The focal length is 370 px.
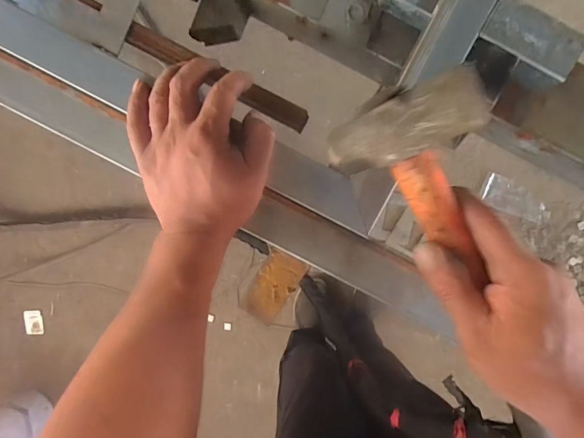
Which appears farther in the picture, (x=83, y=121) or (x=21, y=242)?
(x=21, y=242)

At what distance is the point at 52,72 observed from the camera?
1.086 ft

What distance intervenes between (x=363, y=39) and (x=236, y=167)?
0.177 meters

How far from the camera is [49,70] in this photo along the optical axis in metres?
0.331

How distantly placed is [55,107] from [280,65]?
0.828 meters

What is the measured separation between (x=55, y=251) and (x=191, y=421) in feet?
3.881

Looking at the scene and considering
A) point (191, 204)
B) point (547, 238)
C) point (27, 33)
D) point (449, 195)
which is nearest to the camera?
point (449, 195)

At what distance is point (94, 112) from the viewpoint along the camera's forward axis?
0.331 meters

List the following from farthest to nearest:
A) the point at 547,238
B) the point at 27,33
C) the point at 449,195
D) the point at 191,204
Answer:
the point at 547,238
the point at 27,33
the point at 191,204
the point at 449,195

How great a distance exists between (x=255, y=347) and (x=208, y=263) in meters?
1.010

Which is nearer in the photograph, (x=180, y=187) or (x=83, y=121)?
(x=180, y=187)

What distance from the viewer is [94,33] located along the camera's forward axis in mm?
342

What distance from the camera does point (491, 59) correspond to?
1.016ft

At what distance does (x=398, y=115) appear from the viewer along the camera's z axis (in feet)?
0.723

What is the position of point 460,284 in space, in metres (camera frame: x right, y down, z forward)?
(0.105, 0.041, 0.234)

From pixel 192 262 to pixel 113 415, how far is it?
0.349 feet

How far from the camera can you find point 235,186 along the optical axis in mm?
290

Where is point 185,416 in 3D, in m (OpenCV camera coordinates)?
(-0.069, 0.127, 0.241)

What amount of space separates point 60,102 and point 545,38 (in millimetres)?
417

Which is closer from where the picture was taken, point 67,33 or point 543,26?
point 543,26

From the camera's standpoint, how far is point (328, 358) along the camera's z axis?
2.505 feet

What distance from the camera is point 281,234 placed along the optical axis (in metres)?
0.342

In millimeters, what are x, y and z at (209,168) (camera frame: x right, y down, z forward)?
(-62, -38, 284)
